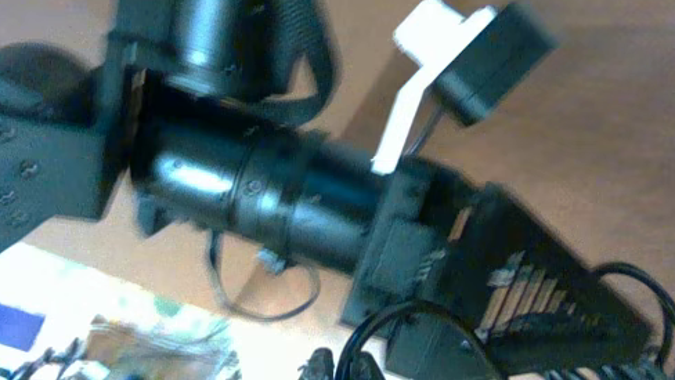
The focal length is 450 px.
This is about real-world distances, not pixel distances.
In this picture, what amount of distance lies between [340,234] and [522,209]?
0.07 m

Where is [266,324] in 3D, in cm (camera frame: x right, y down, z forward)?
(-11.8, 22.4, 74.1)

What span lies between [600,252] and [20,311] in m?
2.40

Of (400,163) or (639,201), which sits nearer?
(400,163)

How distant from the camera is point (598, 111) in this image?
41.3 centimetres

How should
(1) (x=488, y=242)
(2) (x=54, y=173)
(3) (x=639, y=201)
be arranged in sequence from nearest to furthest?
(1) (x=488, y=242), (2) (x=54, y=173), (3) (x=639, y=201)

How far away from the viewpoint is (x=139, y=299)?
7.607 ft

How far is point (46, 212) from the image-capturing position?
0.16m

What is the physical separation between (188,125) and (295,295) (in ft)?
1.84

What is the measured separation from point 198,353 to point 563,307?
2.58 metres

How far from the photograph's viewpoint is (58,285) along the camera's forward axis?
7.037 feet

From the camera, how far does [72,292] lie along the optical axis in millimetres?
2171

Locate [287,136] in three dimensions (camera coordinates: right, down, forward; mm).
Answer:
(-20, -22, 184)

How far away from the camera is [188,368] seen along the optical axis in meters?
2.39

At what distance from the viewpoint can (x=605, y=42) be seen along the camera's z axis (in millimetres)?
448

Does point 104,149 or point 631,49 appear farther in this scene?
point 631,49

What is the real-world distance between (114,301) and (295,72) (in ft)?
8.00

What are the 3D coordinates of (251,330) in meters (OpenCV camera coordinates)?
(-0.149, 0.245, 0.772)

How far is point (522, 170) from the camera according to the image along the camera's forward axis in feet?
1.49

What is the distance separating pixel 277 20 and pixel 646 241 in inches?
12.31

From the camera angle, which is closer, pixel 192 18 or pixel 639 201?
pixel 192 18

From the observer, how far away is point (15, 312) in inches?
79.40

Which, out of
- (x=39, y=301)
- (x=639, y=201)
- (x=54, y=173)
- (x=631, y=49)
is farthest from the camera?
(x=39, y=301)
